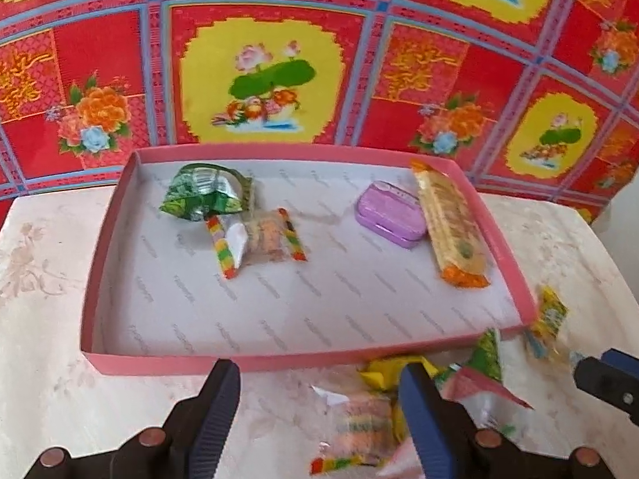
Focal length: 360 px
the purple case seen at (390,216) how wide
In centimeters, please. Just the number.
5.8
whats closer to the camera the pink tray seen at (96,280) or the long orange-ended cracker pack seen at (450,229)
pink tray
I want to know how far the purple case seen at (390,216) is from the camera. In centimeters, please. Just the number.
25.8
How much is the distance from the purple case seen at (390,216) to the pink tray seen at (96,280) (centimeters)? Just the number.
20.5
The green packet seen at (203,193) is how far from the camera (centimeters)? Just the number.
22.2
